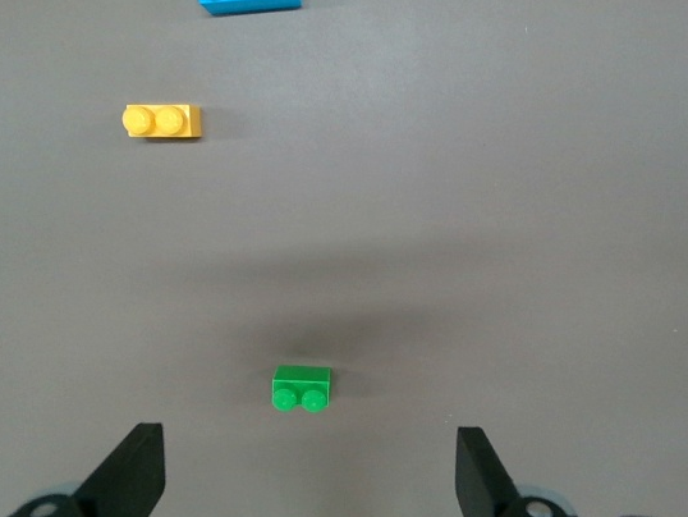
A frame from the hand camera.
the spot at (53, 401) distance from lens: 59.2cm.
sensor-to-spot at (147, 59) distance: 50.3cm.
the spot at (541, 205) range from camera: 53.6cm.
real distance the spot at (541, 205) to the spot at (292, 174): 27.2cm.
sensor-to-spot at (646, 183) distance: 53.0cm.
